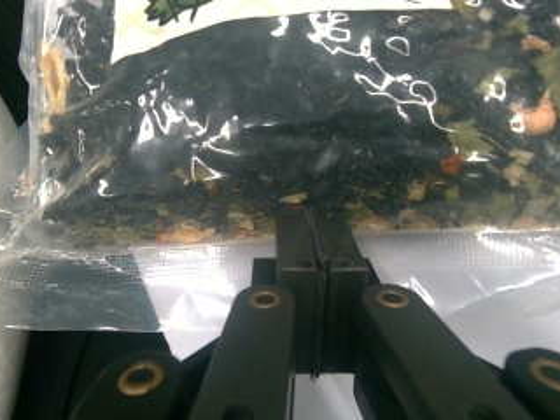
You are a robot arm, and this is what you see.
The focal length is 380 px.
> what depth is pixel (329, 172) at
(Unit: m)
0.090 meters
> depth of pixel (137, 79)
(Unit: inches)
3.6 inches
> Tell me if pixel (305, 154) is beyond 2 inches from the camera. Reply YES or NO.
YES
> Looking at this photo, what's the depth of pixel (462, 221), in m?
0.102 meters
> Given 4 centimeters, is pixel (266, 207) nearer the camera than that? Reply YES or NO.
NO
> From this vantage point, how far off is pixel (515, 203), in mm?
98 millimeters
